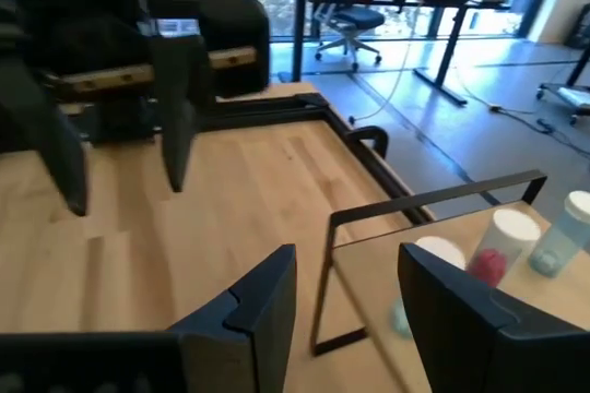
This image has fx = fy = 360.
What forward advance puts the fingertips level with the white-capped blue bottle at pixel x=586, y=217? 10.5cm
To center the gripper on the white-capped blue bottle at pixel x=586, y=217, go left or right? right
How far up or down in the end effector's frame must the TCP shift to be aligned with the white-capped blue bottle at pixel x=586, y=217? 3.3cm down
